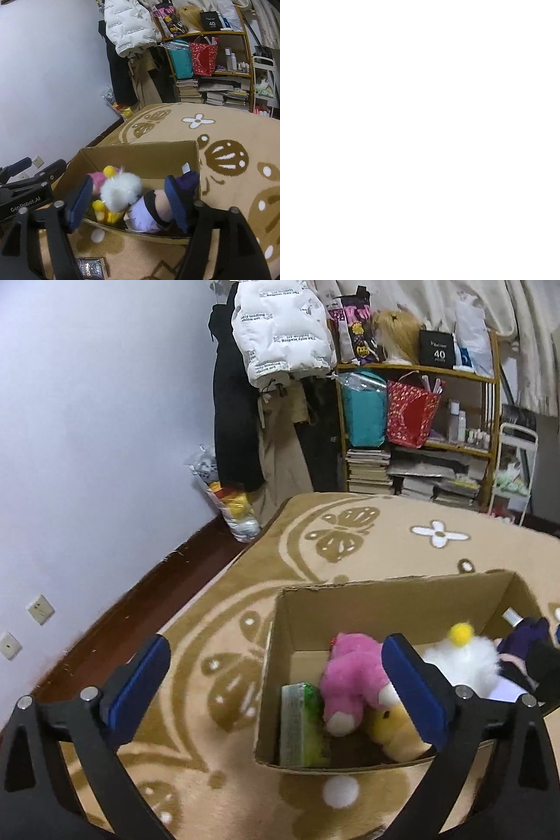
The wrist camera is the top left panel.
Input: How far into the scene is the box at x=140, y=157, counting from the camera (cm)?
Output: 25.0 centimetres.
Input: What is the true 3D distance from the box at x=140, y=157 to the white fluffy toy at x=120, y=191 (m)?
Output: 0.102 metres.
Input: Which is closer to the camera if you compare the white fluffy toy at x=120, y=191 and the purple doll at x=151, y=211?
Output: The purple doll.
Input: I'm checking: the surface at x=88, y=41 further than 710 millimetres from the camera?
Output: Yes.
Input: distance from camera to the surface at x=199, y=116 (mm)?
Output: 432 millimetres.
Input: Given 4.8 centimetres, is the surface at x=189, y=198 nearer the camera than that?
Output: No.
